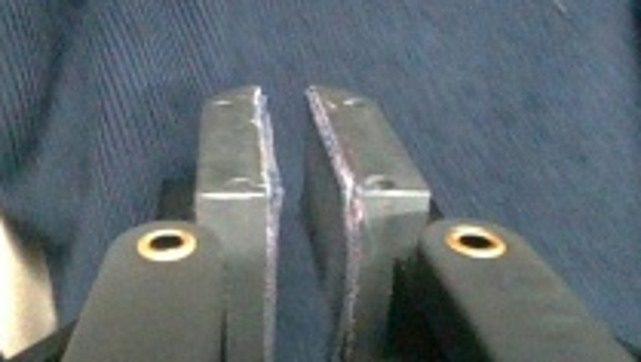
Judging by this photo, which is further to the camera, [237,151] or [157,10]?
[157,10]

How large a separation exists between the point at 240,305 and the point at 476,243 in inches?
1.20

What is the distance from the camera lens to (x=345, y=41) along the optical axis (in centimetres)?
14.7

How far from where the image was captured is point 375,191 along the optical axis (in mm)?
83

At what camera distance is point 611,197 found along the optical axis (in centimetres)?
15.0

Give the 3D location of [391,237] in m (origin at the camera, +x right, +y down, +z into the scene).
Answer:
(0.008, 0.007, 0.083)

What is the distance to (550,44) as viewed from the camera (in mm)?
151

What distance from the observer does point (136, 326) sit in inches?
2.42

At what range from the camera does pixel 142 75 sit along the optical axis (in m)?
0.139

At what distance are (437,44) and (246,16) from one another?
42 mm

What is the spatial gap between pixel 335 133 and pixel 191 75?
54 mm

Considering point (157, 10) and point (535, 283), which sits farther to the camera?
point (157, 10)

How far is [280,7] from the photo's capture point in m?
0.148

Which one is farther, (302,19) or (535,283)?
(302,19)

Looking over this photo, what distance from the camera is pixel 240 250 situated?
0.084 m

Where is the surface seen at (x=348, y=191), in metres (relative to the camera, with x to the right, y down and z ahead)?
(0.003, 0.001, 0.085)

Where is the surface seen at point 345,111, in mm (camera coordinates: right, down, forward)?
(4, -11, 106)

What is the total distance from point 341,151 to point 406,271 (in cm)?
2.0

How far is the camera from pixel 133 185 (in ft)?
0.424

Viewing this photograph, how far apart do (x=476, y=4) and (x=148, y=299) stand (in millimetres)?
112
